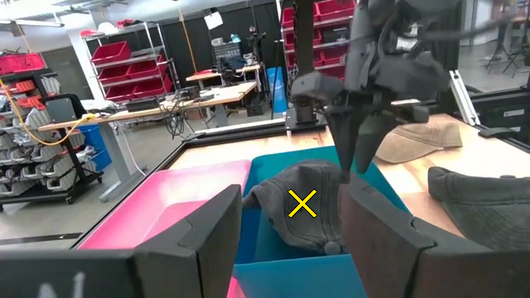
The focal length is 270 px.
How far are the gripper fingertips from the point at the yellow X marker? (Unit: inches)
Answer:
About 10.2 in.
